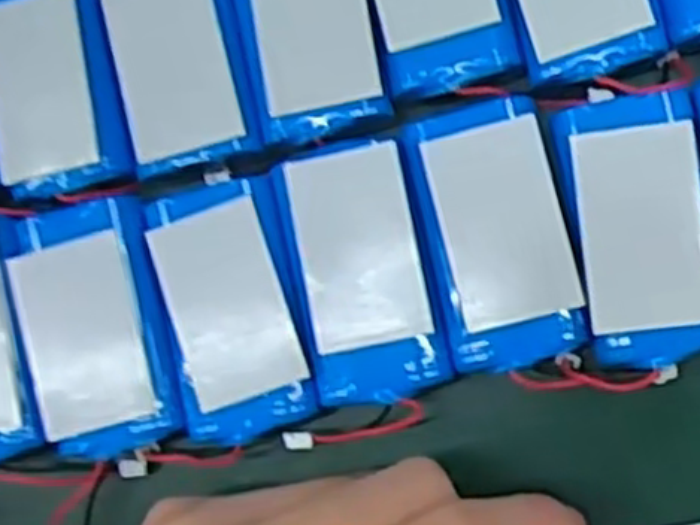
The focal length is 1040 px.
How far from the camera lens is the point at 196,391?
0.926 feet

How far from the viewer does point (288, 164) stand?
0.27 metres

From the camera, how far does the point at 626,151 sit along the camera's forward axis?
0.846ft

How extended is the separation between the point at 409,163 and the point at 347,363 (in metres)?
0.05

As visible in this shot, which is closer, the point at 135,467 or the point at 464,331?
the point at 464,331

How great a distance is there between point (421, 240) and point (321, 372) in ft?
0.14

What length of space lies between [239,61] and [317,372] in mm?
85

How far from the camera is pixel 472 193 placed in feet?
0.87

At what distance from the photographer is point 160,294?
11.20 inches

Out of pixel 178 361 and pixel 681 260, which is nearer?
pixel 681 260

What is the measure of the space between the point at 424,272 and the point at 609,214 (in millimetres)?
49

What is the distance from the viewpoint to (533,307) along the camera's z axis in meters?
0.26

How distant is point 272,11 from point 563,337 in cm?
11.5

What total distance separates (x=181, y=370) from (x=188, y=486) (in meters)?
0.04

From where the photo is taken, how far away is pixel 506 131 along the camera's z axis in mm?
263

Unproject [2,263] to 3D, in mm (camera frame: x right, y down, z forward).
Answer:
(-94, 0, 291)

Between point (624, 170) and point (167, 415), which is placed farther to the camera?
point (167, 415)

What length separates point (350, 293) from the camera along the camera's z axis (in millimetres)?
270

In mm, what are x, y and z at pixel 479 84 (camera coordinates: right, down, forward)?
(34, -47, 270)

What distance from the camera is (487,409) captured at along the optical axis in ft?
0.96

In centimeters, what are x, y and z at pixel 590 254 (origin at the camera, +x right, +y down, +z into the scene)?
(6.0, -0.2, 25.9)
